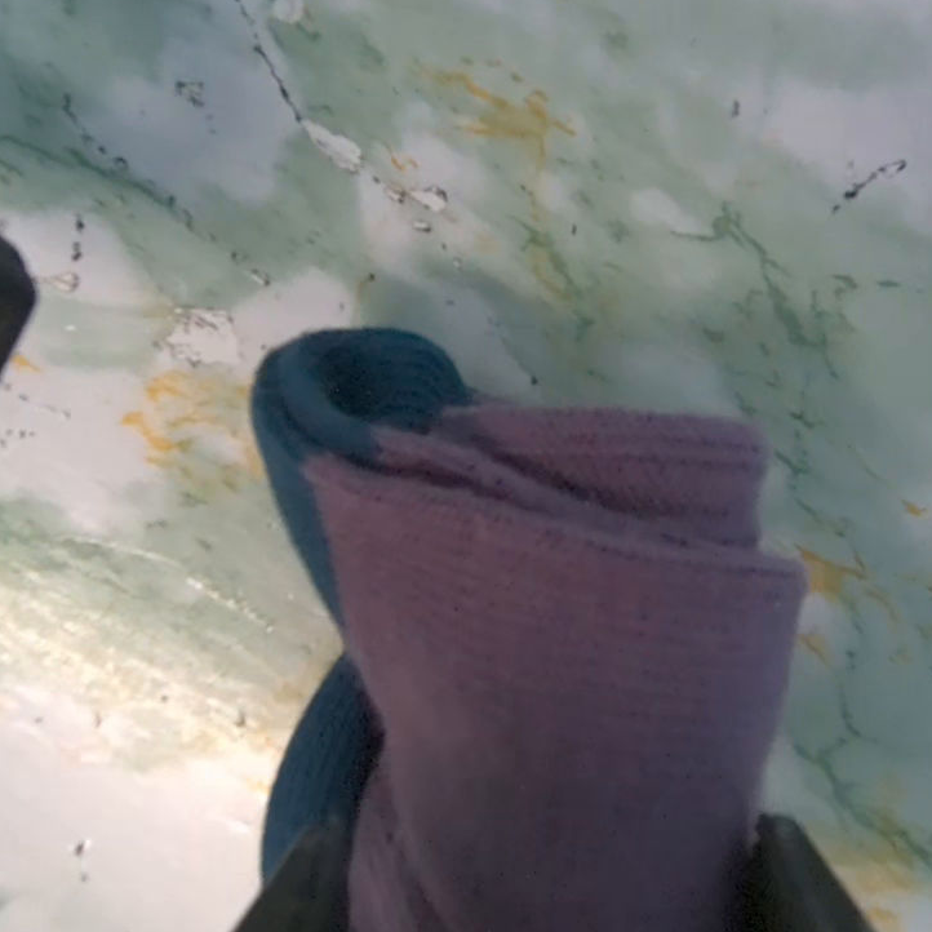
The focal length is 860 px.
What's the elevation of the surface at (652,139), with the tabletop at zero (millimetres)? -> about 0 mm
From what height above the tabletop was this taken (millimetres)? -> about 142 mm
